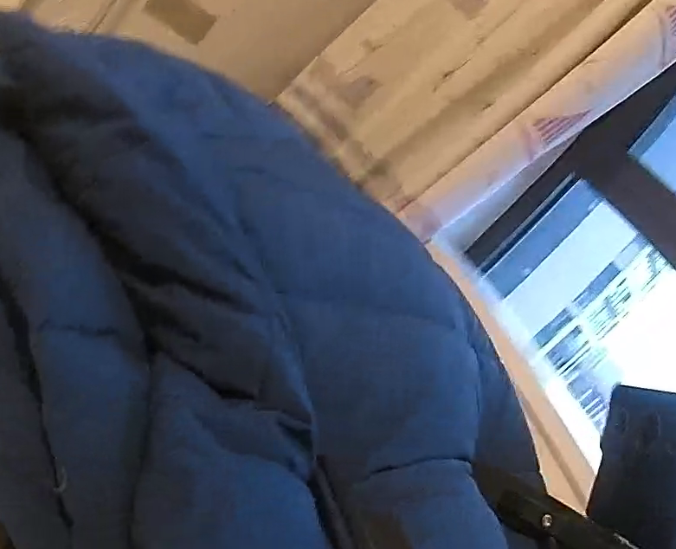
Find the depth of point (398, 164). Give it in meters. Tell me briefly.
1.06 meters or so.
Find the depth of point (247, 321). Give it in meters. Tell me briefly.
0.11 meters or so.
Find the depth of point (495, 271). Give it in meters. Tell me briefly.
1.37 meters or so.
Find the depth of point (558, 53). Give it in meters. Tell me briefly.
0.84 meters or so.
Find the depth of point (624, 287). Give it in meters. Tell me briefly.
1.22 meters or so.
